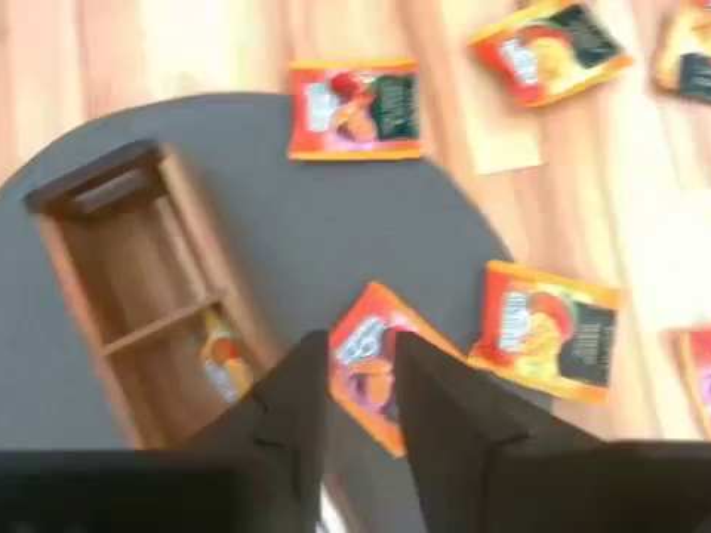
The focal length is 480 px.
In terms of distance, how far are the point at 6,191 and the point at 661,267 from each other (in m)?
0.395

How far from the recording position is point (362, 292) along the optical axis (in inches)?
10.93

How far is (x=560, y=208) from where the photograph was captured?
11.37 inches

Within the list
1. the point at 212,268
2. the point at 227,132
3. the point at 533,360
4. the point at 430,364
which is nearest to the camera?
the point at 430,364

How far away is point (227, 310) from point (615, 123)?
0.250 metres

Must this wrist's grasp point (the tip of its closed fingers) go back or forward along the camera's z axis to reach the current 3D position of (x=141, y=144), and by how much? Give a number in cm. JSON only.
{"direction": "forward", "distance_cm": 11.3}

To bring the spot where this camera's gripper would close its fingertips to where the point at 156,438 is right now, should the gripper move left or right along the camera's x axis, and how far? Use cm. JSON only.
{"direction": "left", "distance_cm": 10.3}

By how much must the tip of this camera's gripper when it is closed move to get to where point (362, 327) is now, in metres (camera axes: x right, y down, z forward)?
(0.001, 0.015, 0.160)

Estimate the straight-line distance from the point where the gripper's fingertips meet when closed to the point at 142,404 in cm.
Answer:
17.8

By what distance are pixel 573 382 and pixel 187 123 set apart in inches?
10.57

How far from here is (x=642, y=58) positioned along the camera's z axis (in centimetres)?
30.1

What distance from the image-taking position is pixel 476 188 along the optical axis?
0.289 metres

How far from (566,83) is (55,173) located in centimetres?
31.3

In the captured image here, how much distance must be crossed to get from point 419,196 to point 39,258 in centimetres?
23.3

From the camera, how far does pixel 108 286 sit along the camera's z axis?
26.2cm

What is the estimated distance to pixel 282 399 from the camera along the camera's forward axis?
0.229 feet

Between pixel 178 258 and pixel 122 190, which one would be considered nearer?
pixel 122 190

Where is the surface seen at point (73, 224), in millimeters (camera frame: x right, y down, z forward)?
(-153, -23, 249)

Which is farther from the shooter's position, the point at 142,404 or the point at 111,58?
the point at 111,58

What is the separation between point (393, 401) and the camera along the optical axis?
0.266 metres

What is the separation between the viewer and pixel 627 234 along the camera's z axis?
28.8 cm

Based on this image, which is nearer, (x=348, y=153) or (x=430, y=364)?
(x=430, y=364)

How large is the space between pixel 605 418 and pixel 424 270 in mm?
129

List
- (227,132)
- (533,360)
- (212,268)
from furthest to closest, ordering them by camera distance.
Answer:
(227,132) > (533,360) > (212,268)

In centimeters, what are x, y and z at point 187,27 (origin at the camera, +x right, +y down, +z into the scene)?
(-10.8, -15.3, 29.8)

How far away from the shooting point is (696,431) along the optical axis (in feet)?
0.902

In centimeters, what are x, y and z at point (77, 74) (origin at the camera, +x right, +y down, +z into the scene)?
(-17.8, -12.3, 29.3)
